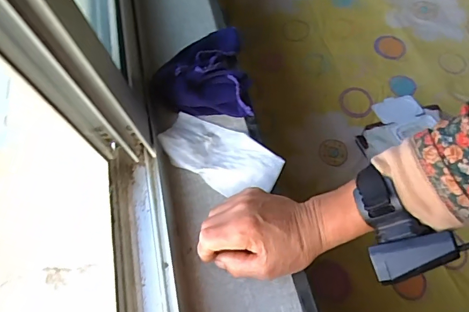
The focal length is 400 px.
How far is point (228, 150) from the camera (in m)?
0.452
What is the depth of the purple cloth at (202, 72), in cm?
51.4
